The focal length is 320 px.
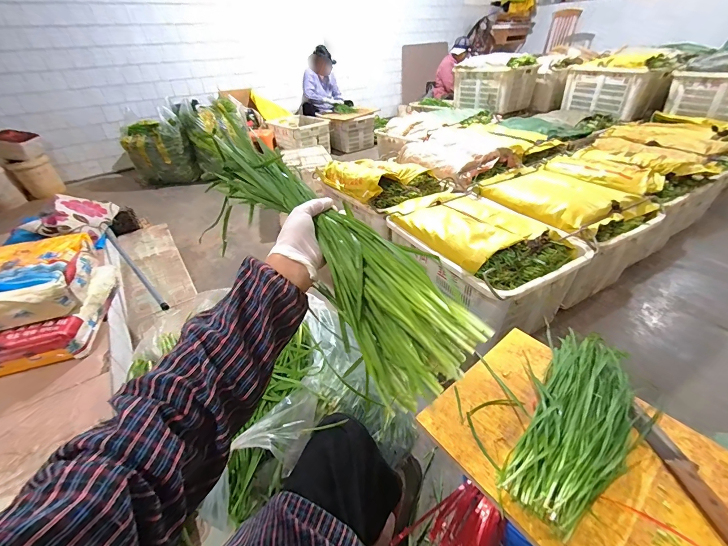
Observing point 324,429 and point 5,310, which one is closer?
point 324,429

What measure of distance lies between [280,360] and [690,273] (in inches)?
84.29

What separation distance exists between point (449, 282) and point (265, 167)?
2.834 feet

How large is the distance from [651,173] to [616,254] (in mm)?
524

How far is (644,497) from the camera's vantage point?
49.8 centimetres

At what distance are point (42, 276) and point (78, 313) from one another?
122 millimetres

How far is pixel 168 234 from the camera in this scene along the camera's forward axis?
1798mm

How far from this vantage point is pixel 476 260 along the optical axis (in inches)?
40.11

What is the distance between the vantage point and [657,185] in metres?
1.44

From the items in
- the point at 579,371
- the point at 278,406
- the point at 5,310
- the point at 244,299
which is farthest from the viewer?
the point at 5,310

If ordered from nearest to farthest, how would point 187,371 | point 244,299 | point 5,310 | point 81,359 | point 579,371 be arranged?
1. point 187,371
2. point 244,299
3. point 579,371
4. point 5,310
5. point 81,359

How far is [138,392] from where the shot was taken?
0.979 feet

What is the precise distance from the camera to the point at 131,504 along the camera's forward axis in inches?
8.58

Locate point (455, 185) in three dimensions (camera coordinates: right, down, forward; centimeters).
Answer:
(48.2, -45.8, 166.4)

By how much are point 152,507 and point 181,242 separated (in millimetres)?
2191

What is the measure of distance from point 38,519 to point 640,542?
68.6cm

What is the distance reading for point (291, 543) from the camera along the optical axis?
1.371ft

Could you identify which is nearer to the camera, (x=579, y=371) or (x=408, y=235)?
(x=579, y=371)

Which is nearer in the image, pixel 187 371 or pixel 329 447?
pixel 187 371

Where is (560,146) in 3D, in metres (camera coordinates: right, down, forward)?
(1.263, -0.812, 2.041)

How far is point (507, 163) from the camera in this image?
1866 mm

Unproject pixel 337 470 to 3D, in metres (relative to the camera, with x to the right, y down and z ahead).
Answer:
(-0.041, 0.310, 0.497)

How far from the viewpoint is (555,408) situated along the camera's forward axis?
57.3 cm
